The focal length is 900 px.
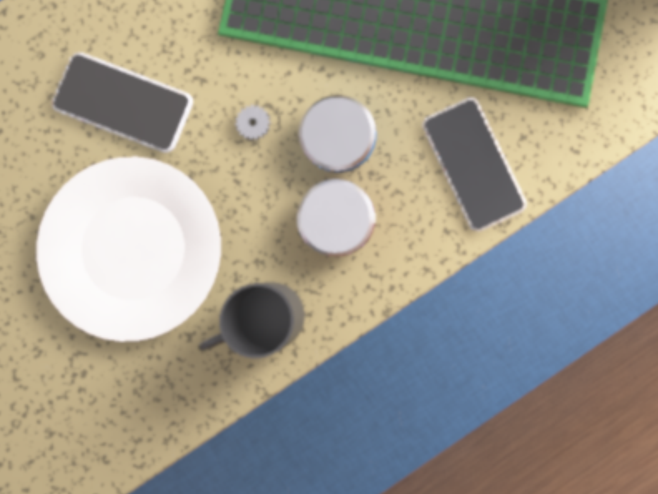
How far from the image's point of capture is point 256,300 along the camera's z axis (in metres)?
1.03

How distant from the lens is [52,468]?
1.05 m

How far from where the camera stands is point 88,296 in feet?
3.44

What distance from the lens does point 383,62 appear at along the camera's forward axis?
3.334 ft

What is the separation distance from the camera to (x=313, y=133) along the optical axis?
39.40 inches

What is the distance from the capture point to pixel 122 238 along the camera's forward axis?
3.446 feet

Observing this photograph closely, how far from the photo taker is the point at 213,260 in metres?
1.03

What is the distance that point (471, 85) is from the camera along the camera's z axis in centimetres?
101.5
